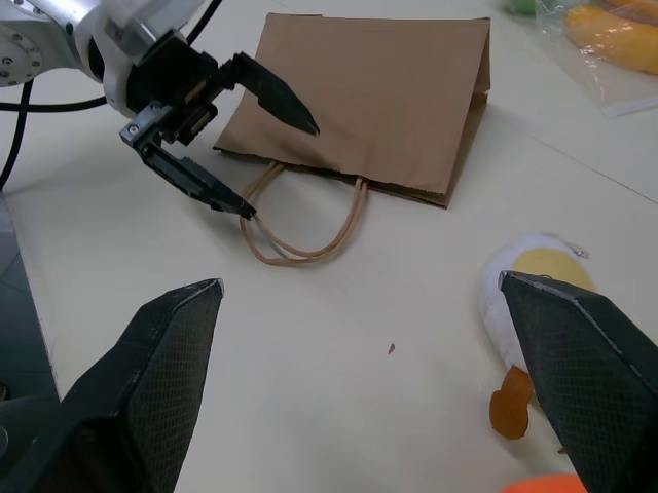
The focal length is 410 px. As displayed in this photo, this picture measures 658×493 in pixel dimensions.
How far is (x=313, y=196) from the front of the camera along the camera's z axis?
0.991 ft

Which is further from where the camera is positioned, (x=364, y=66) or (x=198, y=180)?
(x=364, y=66)

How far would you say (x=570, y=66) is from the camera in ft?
1.277

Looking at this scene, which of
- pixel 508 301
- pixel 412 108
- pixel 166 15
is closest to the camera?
pixel 508 301

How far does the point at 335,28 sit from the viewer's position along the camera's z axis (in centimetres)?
34.2

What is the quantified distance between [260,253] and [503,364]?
0.161 meters

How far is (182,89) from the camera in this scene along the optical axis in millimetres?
239

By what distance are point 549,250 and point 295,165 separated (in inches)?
7.39

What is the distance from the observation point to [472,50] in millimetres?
304

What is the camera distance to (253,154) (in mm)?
325

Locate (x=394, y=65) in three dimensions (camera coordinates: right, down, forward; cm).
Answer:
(5.4, -14.2, 31.9)

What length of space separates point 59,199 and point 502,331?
0.331m

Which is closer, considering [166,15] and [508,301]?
[508,301]

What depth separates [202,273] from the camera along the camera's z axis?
266 millimetres

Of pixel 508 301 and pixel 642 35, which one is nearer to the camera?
pixel 508 301

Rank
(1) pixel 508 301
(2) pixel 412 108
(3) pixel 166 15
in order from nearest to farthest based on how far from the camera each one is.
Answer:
(1) pixel 508 301
(3) pixel 166 15
(2) pixel 412 108

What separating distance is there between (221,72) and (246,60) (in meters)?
0.017

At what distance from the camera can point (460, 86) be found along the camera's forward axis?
300 millimetres

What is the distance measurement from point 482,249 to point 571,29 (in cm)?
29.2

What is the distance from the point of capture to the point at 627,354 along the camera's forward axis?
62mm

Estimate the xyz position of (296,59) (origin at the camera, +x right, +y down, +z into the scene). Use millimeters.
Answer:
(-25, -161, 349)

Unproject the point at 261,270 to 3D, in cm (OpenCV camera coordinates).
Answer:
(-4.1, 1.6, 26.5)

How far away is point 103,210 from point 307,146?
0.165m
